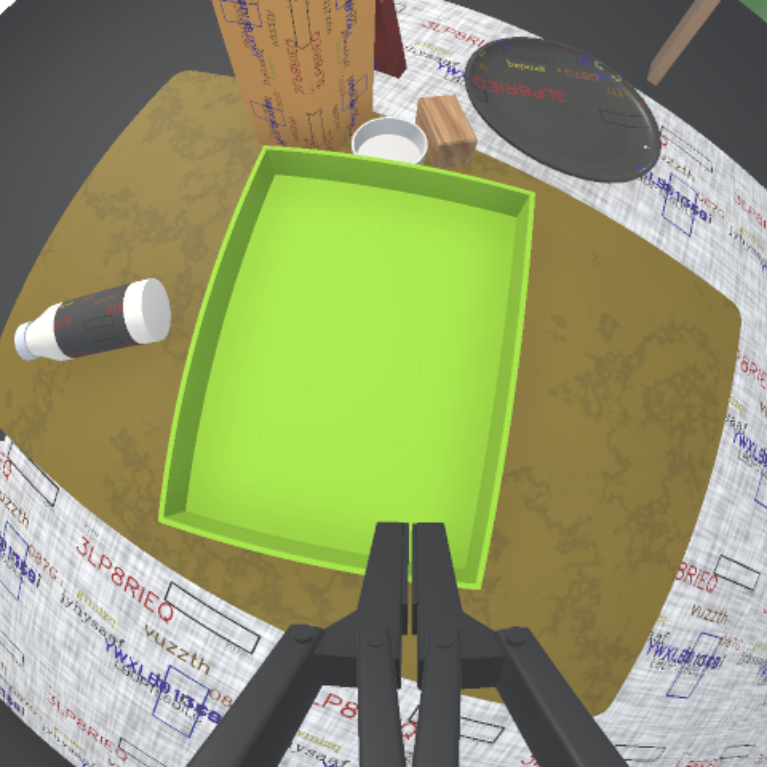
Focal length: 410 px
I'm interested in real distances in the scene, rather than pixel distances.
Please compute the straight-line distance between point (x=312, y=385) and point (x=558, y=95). Around 36 cm
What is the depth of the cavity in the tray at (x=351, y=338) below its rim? Around 3 cm
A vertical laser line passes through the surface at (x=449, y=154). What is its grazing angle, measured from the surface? Around 0°
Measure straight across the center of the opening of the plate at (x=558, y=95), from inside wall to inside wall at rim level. Around 20 cm
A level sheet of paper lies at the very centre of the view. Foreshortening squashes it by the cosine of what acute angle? Around 9°
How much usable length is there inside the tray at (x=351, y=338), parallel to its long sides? Around 26 cm
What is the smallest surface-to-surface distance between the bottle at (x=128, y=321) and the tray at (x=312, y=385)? Around 4 cm
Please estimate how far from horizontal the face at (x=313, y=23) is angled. Around 90°
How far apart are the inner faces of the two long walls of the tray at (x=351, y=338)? Around 19 cm
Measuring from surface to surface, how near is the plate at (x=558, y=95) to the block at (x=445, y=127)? Around 2 cm
